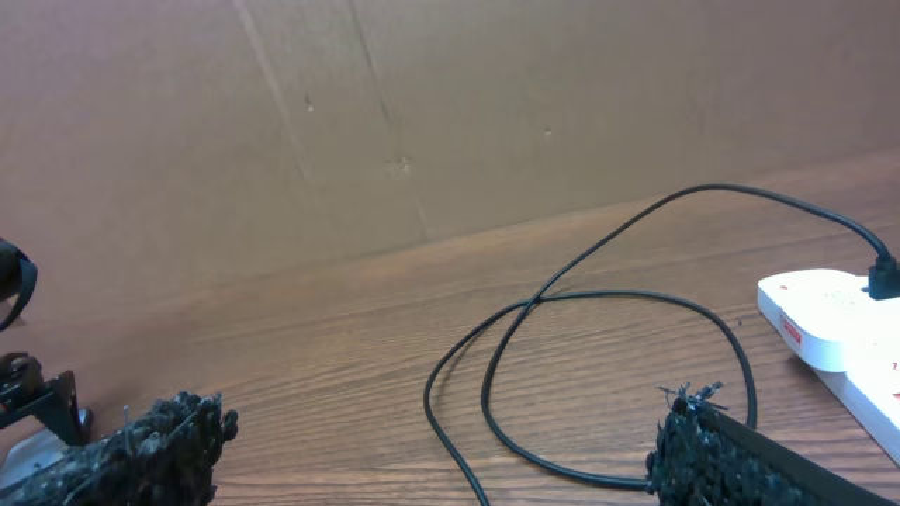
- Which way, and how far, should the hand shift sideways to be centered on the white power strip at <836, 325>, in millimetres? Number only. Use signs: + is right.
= +226
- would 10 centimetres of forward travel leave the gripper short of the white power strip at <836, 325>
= Yep.
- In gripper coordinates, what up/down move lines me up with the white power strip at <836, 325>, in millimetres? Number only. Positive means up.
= -77
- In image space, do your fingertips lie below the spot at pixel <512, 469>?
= Nope.
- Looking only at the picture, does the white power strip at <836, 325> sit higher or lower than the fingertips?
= Higher.
